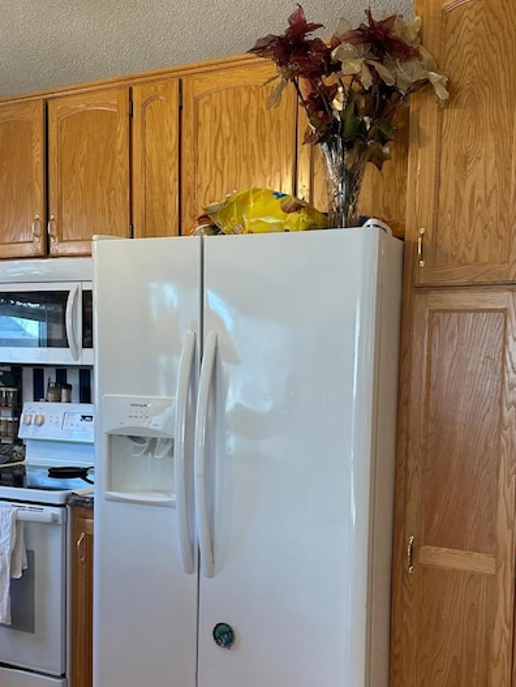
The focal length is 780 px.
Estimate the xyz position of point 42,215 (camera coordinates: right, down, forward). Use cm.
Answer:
(-86, -50, 324)

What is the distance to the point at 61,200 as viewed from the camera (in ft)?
10.5

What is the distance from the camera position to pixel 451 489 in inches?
82.2

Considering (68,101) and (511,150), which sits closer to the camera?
(511,150)

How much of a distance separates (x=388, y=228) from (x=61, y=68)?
179 centimetres

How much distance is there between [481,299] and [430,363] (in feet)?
0.72

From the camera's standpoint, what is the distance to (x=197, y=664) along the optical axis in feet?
7.24

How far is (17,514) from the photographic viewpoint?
2.72 metres

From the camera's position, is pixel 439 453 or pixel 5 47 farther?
pixel 5 47

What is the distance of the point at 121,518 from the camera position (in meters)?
2.35

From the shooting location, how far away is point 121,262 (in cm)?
238

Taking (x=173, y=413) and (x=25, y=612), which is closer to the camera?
(x=173, y=413)

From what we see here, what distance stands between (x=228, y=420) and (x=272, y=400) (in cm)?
15

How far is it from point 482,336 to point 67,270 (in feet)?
5.64

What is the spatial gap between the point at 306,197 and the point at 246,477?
1.01 meters

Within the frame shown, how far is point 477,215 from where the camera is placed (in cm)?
209

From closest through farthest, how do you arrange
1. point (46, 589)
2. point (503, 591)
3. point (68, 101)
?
1. point (503, 591)
2. point (46, 589)
3. point (68, 101)

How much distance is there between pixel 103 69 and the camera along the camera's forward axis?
3319 mm

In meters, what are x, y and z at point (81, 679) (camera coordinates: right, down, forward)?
(-0.62, 1.18, 2.66)

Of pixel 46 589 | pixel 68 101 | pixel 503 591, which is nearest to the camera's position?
pixel 503 591

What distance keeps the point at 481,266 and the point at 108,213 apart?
156 centimetres

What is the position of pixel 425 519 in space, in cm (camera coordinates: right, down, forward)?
(47, 49, 212)

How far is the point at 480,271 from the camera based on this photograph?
6.80 feet
